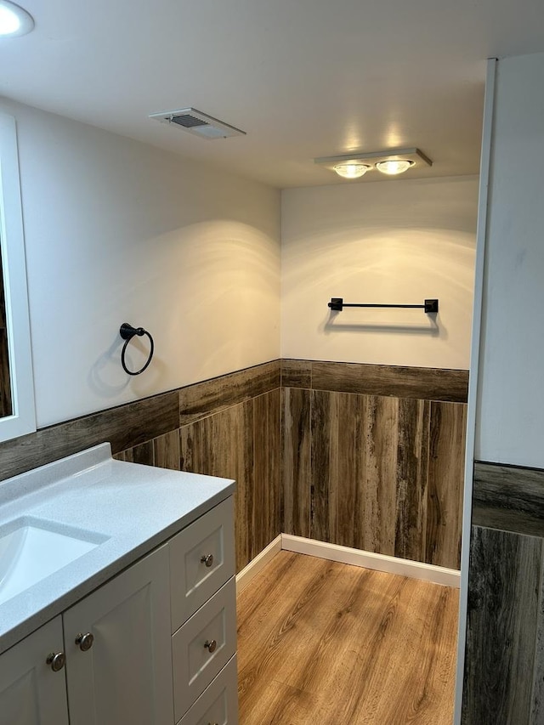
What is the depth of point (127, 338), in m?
2.11
